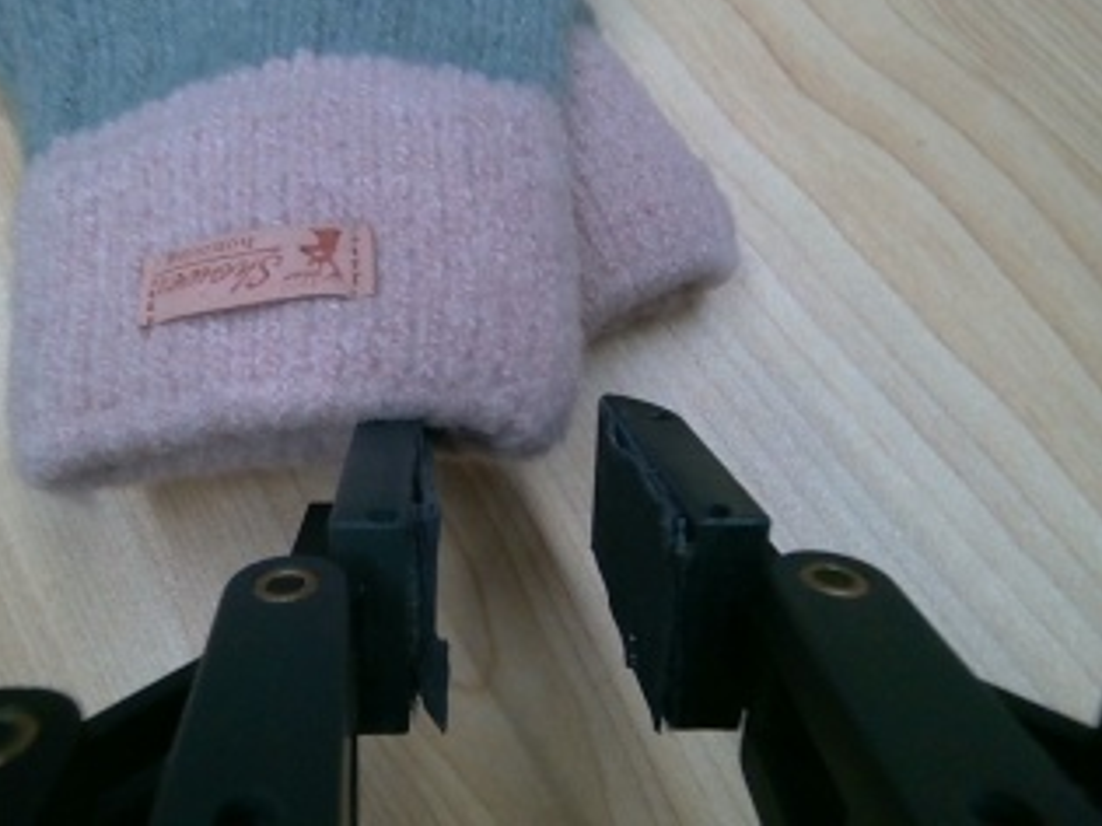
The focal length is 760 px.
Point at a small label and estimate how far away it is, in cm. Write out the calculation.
Location: (257, 278)
Edge pixels: (140, 286), (372, 255)
Span in pixels = √((372 - 140)² + (286 - 255)²) = 234 px
True span ≈ 3.4 cm
Depth = focal length × true span / span in pixels = 760 × 3.4 / 234 = 11.0 cm
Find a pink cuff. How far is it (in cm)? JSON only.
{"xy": [302, 337], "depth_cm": 10.5}
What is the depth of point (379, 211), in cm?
11.1
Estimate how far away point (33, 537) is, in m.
0.121
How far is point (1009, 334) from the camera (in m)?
0.132
